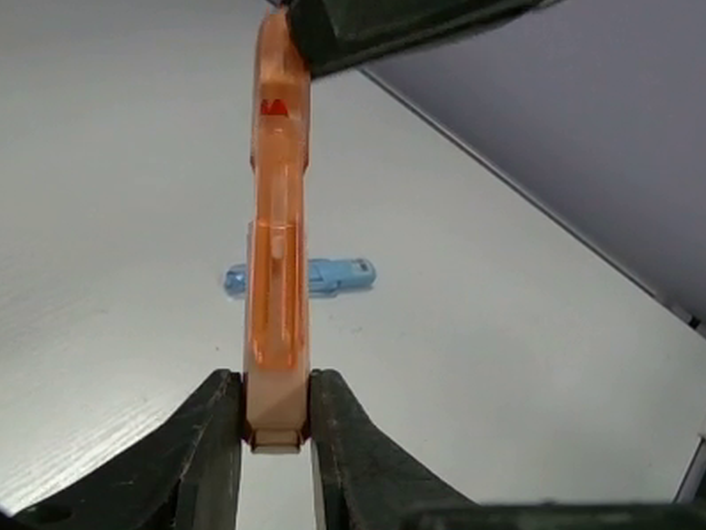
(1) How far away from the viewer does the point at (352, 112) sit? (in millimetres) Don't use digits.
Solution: Six hundred ninety-eight millimetres
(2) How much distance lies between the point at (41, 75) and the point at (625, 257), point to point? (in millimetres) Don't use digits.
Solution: Five hundred eighty-two millimetres
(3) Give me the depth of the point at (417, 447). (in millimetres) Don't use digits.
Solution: Four hundred forty-four millimetres
